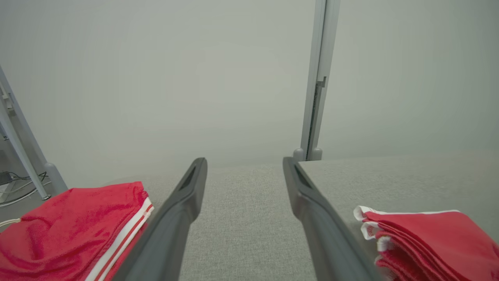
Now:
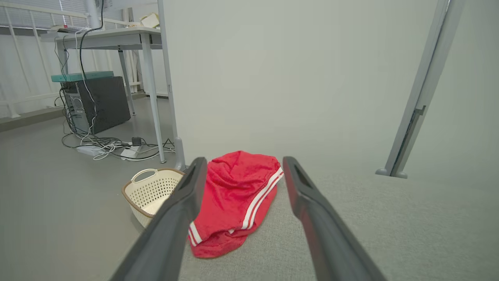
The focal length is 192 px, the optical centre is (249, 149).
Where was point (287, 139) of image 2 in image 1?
[194, 137]
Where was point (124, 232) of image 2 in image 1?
out of view
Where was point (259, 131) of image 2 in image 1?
[158, 134]
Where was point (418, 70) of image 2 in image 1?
[312, 39]
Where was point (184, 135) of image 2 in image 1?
[56, 158]
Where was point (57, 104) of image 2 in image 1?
out of view
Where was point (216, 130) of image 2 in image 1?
[99, 144]
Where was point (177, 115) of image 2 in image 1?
[37, 133]
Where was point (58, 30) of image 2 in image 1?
out of view
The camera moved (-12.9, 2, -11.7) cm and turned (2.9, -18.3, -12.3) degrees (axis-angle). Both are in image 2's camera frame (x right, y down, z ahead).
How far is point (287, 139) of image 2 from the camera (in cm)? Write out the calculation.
In image 1: (194, 137)
Lens distortion: small
Corrected for the turn = (194, 137) rotated by (-2.9, 18.3, 12.3) degrees = (259, 142)
Parallax in x = 259 - 287 = -28 px
Pixels from centre = 259 - 249 = 10 px
Depth = (focal length * move right - pixels from centre * move ahead) / parallax = (192 * (-12.9) - 10 * (-11.7)) / (-28) = (-2476.8 - (-117)) / (-28) = -2359.8 / (-28) = 84.3 cm
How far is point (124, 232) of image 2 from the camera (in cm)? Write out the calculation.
In image 1: out of view, so can't triangulate
Depth by eye: about 75.9 cm
